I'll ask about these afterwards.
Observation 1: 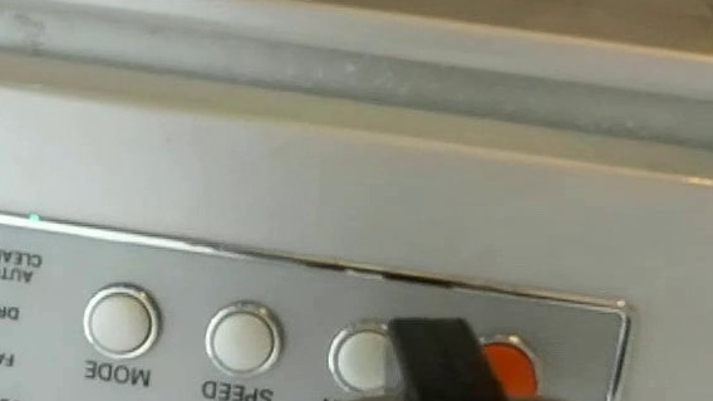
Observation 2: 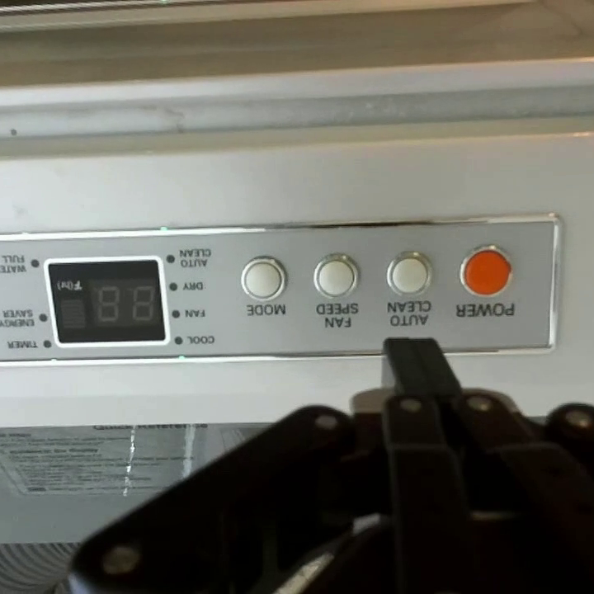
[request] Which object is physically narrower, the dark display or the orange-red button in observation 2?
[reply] The orange-red button
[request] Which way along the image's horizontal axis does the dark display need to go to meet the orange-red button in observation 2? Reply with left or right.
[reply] Right
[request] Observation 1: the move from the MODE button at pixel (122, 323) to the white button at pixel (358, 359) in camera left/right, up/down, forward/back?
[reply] Right 0.049m, then down 0.007m, then back 0.001m
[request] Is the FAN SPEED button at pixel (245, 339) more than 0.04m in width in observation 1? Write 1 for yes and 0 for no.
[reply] 0
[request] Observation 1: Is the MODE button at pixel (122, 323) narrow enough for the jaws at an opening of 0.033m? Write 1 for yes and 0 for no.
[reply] 1
